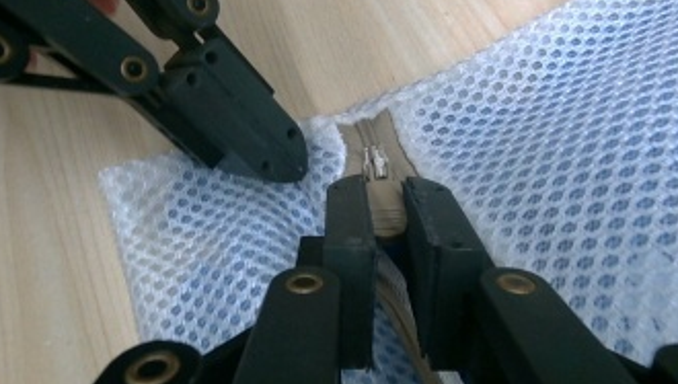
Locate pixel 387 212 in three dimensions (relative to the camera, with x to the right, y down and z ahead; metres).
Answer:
(0.010, 0.004, 0.094)

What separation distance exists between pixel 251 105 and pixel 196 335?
0.054 meters

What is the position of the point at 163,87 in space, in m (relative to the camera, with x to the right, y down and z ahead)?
(-0.038, -0.023, 0.097)

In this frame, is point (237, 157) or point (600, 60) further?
point (600, 60)

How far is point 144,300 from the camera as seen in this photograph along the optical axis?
10.4 cm

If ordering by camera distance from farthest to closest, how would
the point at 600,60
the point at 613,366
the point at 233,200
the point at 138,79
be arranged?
the point at 600,60
the point at 233,200
the point at 138,79
the point at 613,366

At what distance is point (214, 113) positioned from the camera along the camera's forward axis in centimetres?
10.3

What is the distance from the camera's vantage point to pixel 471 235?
0.242 ft

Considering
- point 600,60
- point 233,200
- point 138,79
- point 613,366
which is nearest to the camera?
point 613,366

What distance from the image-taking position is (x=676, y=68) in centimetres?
12.2

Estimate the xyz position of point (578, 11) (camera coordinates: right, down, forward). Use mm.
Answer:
(76, -57, 139)

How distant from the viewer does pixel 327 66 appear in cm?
14.6

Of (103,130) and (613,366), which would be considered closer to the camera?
(613,366)

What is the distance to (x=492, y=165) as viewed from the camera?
0.107 metres

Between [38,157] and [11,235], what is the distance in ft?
0.085

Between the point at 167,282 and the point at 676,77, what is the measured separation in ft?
0.471

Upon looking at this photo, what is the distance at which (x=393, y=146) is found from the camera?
0.382 feet

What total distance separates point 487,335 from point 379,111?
0.079m

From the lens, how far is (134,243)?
12.0cm

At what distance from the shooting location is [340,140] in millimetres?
122

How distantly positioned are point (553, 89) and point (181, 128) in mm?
98

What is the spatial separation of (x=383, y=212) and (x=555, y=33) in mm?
90

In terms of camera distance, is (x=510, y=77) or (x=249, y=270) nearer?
(x=249, y=270)
